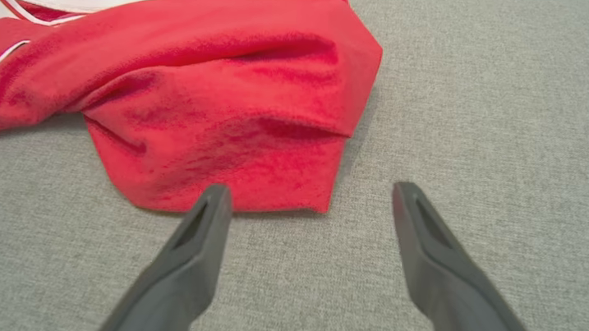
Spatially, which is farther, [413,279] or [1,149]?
[1,149]

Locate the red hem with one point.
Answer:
(231, 179)

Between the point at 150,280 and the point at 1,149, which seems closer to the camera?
the point at 150,280

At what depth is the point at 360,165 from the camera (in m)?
0.220

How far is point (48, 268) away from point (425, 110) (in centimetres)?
22.0

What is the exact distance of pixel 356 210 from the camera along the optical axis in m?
0.202

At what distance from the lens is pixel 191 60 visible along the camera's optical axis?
8.06 inches

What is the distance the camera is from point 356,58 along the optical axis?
0.207 m

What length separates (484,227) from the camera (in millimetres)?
195

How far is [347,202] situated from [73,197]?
0.144 metres

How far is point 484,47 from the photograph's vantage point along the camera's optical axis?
289mm

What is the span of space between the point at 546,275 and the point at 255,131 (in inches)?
5.76

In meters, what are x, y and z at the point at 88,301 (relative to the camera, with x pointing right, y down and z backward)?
(-0.093, 0.061, -0.181)

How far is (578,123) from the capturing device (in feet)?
0.777

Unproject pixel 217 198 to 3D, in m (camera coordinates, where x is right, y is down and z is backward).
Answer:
(-0.019, 0.008, -0.098)

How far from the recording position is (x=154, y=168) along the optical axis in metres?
0.191

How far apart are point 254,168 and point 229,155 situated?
0.043 ft

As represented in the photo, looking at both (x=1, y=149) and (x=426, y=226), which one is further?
(x=1, y=149)
